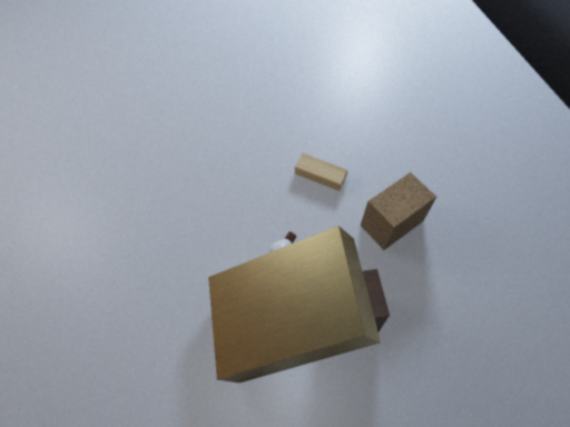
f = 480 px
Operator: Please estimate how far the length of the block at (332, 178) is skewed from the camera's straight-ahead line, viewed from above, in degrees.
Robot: 67°
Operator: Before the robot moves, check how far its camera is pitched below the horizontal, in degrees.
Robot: 60°
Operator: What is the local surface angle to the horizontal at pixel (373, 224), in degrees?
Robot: 90°
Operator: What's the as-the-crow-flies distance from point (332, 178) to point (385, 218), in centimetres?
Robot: 10.2 cm
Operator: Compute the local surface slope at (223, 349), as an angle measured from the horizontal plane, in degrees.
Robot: 31°
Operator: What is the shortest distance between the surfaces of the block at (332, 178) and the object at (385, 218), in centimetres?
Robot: 5.1 cm
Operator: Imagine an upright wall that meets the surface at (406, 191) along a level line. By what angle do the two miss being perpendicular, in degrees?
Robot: 0°
